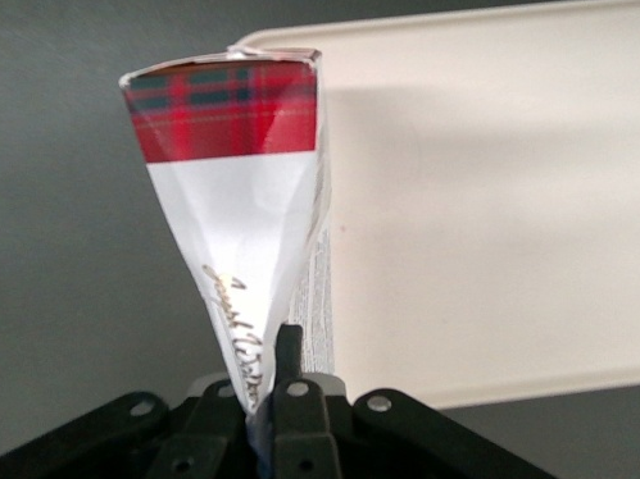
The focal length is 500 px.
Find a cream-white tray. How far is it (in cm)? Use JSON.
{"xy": [522, 150], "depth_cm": 32.4}
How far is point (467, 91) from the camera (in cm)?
31.5
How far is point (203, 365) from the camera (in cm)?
34.5
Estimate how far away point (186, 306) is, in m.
0.336
